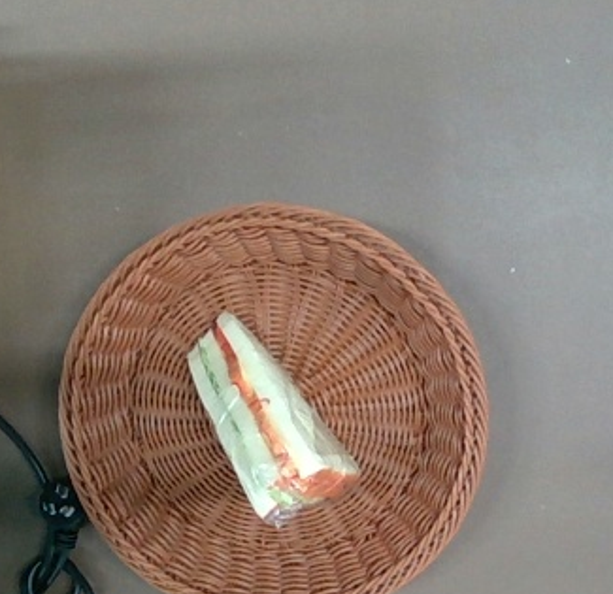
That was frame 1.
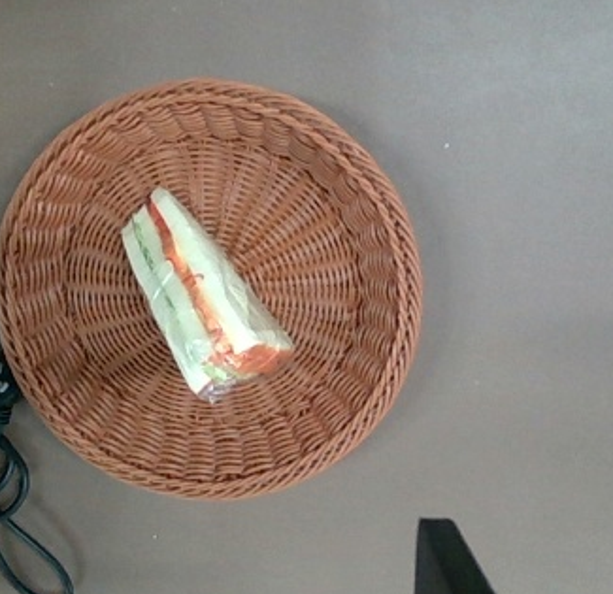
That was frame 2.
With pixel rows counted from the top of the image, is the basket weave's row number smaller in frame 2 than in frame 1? yes
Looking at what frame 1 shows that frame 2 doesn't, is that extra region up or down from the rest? up
